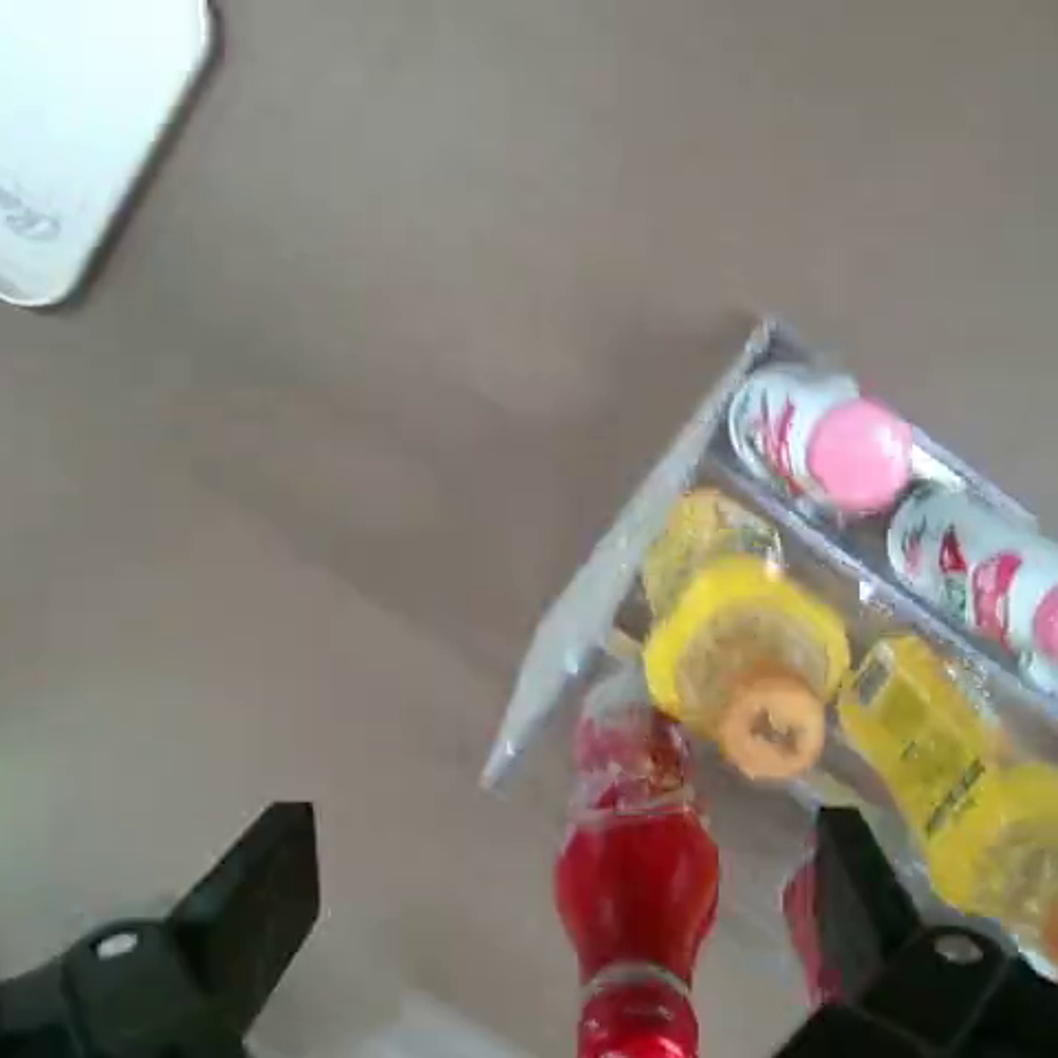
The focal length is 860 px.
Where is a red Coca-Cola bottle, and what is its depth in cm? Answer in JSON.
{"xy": [640, 860], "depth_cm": 24.6}
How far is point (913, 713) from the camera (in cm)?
37.8
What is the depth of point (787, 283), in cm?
50.3
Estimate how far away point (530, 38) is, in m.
0.48
